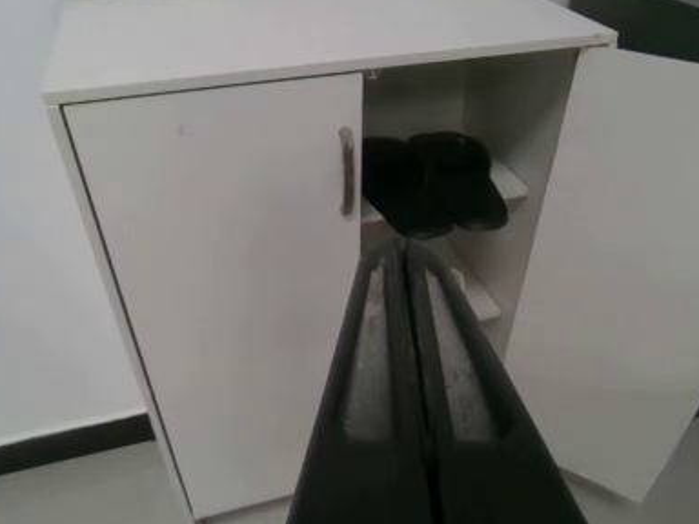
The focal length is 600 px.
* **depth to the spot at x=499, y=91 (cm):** 70.0
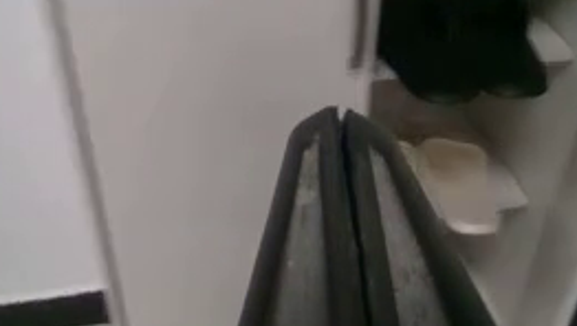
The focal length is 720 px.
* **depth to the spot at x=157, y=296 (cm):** 65.2
